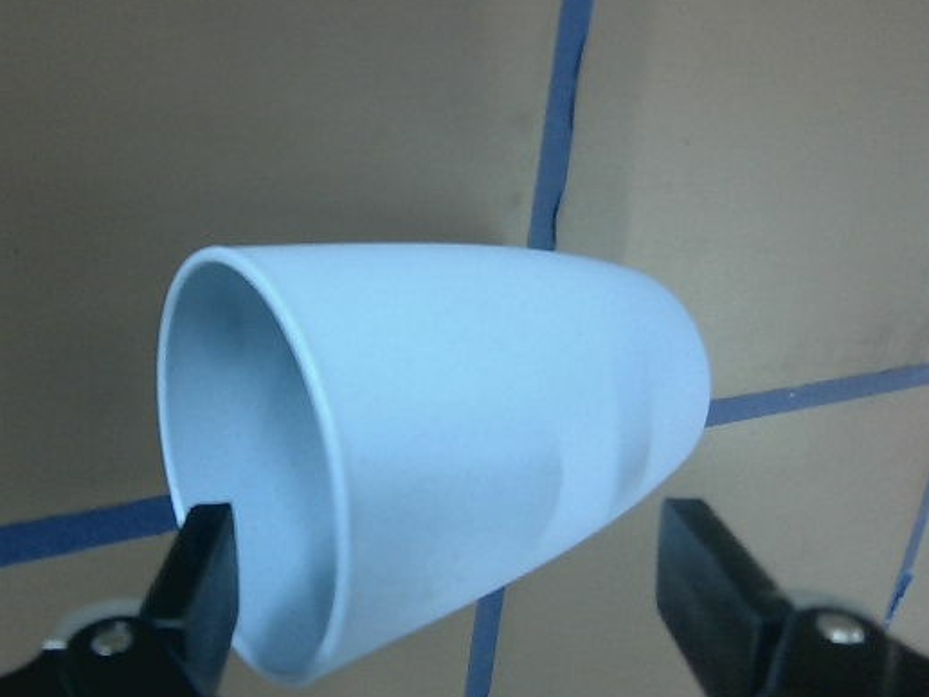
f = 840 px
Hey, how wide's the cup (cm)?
6.9 cm.
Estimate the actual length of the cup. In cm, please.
11.7 cm.
